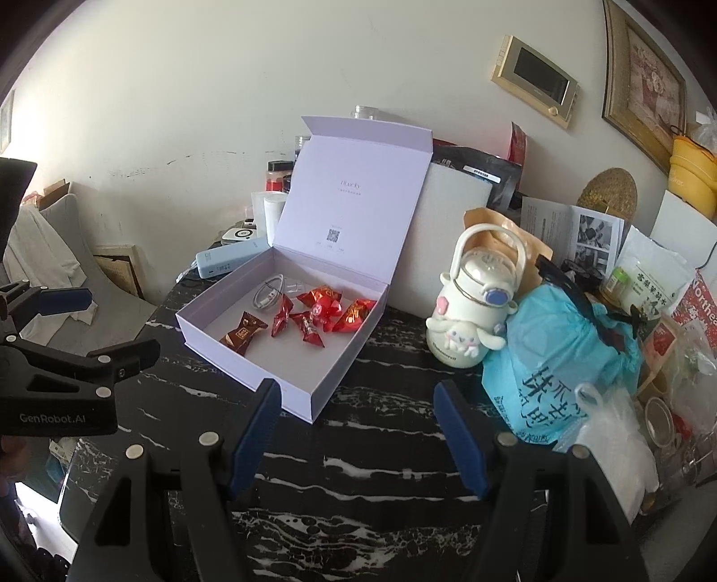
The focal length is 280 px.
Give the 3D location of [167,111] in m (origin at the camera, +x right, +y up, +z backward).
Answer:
(-0.514, 0.539, -0.465)

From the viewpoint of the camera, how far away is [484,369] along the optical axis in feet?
1.183

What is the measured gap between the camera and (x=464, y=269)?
0.309 m

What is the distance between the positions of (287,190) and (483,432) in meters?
0.532

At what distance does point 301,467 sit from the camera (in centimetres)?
25.0

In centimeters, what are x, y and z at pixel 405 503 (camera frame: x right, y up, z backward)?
(5.0, -19.8, -22.8)

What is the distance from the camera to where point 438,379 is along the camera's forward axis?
0.359 meters

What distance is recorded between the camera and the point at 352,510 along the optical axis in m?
0.219

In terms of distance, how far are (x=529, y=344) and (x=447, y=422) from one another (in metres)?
0.217

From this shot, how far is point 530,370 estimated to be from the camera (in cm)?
24.2

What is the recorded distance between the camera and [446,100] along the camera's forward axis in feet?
1.504

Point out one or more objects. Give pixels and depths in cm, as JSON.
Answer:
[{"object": "cream cartoon-dog bottle", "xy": [471, 308], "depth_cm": 30.6}]

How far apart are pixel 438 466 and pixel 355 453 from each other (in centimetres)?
9.4

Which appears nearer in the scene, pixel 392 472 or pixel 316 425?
pixel 392 472

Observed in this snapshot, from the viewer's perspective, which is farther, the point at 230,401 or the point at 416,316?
the point at 416,316

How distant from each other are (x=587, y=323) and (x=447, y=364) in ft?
0.667

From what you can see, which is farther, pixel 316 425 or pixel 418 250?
pixel 418 250

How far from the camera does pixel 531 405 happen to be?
0.246 meters
